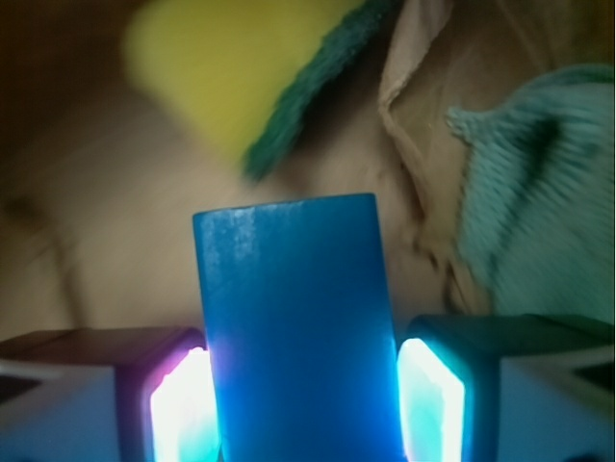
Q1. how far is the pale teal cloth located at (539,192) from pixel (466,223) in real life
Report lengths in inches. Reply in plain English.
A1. Taking depth into account, pixel (466,223) and the pale teal cloth located at (539,192) are 0.7 inches apart.

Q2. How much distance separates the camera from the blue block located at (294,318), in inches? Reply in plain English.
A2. The distance from the camera to the blue block located at (294,318) comes out to 2.6 inches.

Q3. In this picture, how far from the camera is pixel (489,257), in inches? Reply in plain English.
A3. The distance between the lens and pixel (489,257) is 3.1 inches.

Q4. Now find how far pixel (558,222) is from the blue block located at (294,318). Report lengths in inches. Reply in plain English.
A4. The estimated distance from pixel (558,222) to the blue block located at (294,318) is 2.6 inches.

